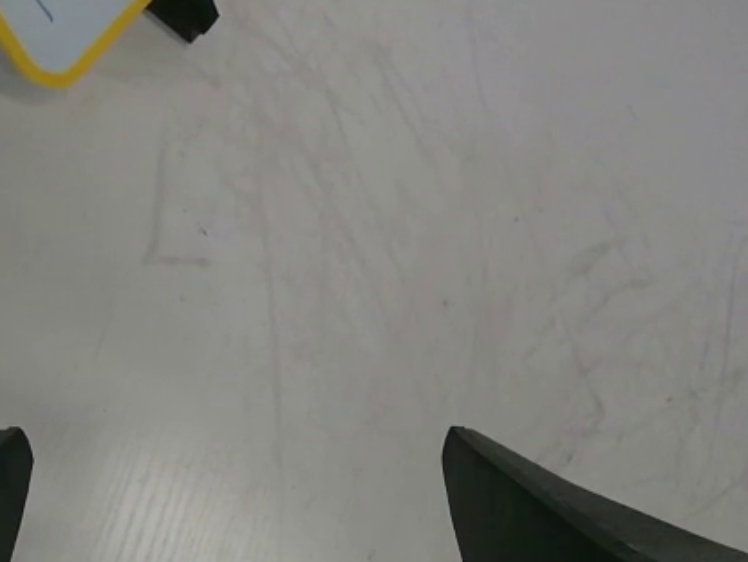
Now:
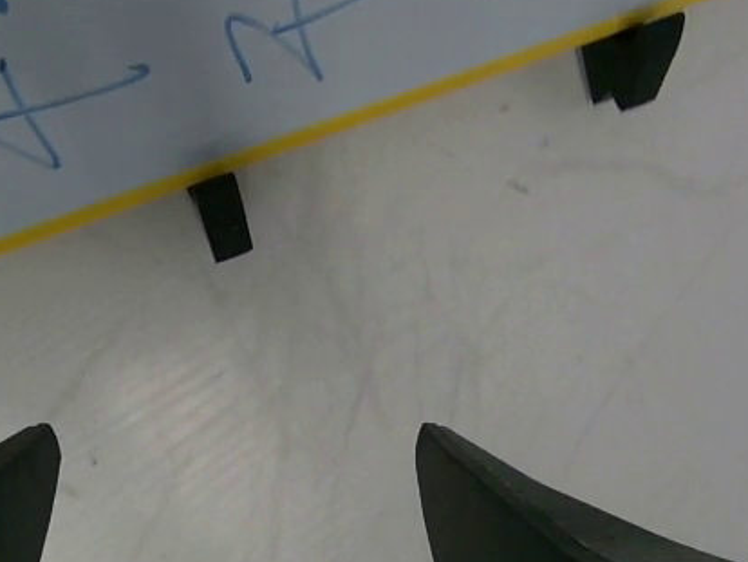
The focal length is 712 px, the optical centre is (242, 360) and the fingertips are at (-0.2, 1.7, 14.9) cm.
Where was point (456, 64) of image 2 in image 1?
out of view
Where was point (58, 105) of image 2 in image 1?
out of view
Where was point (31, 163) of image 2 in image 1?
out of view
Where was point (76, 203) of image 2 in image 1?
[106, 20]
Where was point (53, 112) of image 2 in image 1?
out of view
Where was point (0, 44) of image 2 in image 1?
out of view
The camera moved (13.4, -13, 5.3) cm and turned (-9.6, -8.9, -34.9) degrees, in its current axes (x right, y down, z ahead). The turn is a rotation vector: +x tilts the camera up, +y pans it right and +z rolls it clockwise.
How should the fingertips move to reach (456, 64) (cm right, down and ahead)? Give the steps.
Match in image 1: out of view, so can't triangulate
Estimated depth ≈ 21.4 cm
Right of the camera = (x - centre x) * depth / focal length = (456 - 242) * 21.4 / 712 = 6.4 cm
Down from the camera = (y - centre y) * depth / focal length = (64 - 360) * 21.4 / 712 = -8.9 cm
From the fingertips = (right, down, depth) - fingertips = (6.4, -8.9, 21.4) - (-0.2, 1.7, 14.9) = (6.6, -10.6, 6.5) cm
Would the fingertips close on that exact spot? no
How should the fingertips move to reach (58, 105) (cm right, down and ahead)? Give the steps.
Match in image 1: out of view, so can't triangulate
Estimated depth ≈ 17.7 cm
Right of the camera = (x - centre x) * depth / focal length = (58 - 242) * 17.7 / 712 = -4.6 cm
Down from the camera = (y - centre y) * depth / focal length = (105 - 360) * 17.7 / 712 = -6.3 cm
From the fingertips = (right, down, depth) - fingertips = (-4.6, -6.3, 17.7) - (-0.2, 1.7, 14.9) = (-4.4, -8.0, 2.8) cm
Would the fingertips close on that exact spot? no
